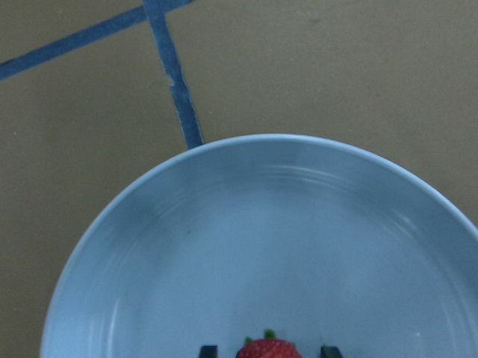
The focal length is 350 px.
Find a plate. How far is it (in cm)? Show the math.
Pixel: (225, 223)
Opposite edges: (259, 135), (259, 338)
Span in pixels = 338 - 135 = 203 px
Real span ≈ 9.3 cm
Distance = focal length * real span / span in pixels = 350 * 9.3 / 203 = 16.0 cm
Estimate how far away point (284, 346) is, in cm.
14.8
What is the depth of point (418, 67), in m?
0.169
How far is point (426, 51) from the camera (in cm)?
16.9
